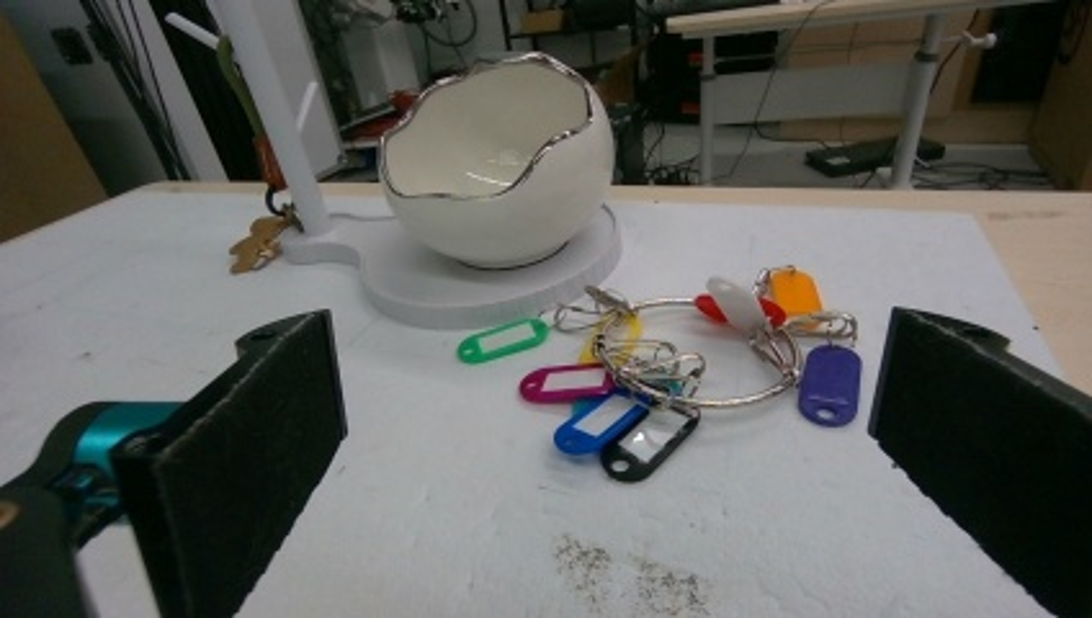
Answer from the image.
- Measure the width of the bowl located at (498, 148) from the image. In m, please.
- The bowl located at (498, 148): about 0.123 metres.
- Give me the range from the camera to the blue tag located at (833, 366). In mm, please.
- Estimated at 234 millimetres.
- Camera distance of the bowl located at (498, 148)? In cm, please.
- It's about 36.6 centimetres away.
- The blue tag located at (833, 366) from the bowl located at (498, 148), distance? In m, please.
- Around 0.239 metres.
